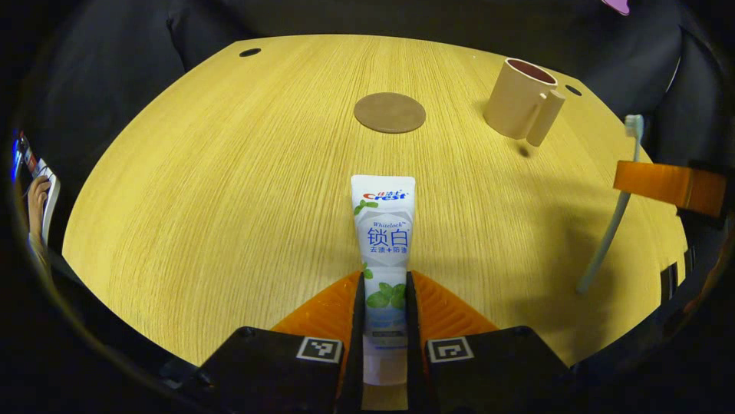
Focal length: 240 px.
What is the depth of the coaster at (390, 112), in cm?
28.7
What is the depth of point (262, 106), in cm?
27.4
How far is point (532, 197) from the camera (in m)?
0.215
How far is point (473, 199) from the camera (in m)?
0.208
